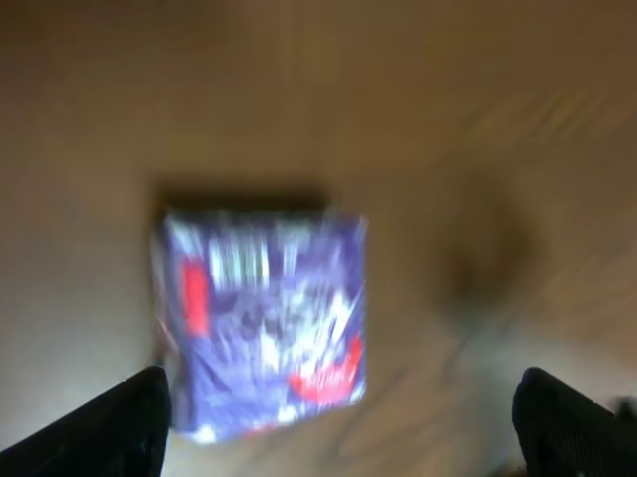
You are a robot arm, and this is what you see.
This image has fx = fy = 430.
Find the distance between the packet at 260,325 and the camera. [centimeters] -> 26.6 cm
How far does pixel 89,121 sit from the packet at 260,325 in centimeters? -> 16.5 cm
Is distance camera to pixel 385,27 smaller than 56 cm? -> Yes
